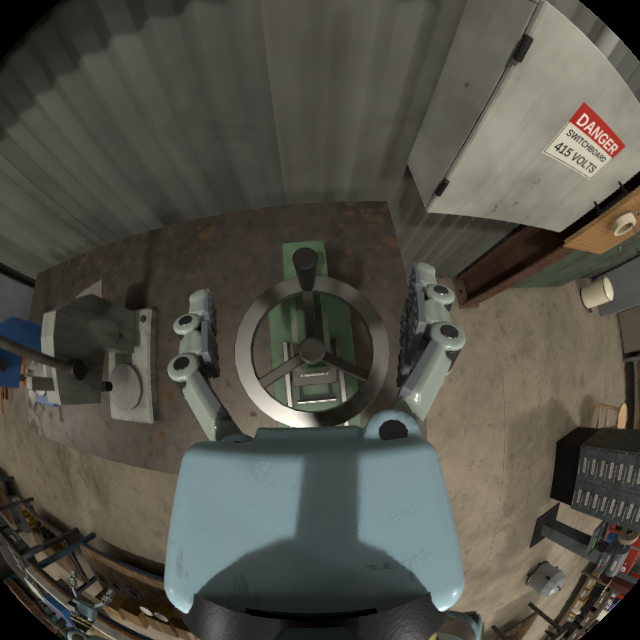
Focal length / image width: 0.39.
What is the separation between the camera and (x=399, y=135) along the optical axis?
488 millimetres

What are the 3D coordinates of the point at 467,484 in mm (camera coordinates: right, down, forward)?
(1017, 1134, 1232)

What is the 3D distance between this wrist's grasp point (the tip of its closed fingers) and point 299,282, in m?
0.111

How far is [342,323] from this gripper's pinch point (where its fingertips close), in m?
0.401

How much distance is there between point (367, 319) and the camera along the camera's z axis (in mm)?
268

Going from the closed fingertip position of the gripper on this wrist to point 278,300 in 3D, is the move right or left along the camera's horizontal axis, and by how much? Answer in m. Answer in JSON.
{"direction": "left", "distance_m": 0.039}

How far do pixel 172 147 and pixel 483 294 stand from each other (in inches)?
62.57

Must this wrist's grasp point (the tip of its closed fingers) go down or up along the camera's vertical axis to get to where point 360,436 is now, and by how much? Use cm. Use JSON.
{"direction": "down", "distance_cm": 4.4}

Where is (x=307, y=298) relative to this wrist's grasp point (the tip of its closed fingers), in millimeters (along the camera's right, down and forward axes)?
(-7, -10, 129)

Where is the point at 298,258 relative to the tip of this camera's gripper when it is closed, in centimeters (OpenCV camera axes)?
(-1.2, -3.8, 6.2)

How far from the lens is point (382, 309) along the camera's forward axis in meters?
0.571

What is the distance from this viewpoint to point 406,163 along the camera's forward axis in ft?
1.877

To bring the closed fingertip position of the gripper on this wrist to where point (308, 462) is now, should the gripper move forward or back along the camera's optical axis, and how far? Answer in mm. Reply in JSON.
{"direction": "back", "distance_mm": 96}

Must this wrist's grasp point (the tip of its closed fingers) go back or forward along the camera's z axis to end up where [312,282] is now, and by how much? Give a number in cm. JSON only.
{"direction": "forward", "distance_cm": 10.3}

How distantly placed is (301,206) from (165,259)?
0.412 m

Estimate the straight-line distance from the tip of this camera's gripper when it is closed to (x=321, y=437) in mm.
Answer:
97

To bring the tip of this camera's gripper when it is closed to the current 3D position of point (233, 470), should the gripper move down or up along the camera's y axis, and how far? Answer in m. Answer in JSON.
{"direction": "down", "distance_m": 0.048}

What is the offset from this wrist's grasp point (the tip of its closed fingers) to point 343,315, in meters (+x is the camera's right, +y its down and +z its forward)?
(0.058, 0.004, 0.400)

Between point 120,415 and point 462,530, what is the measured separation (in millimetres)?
2148

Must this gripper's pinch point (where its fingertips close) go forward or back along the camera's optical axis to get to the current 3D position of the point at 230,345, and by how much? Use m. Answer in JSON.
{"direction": "forward", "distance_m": 0.400}
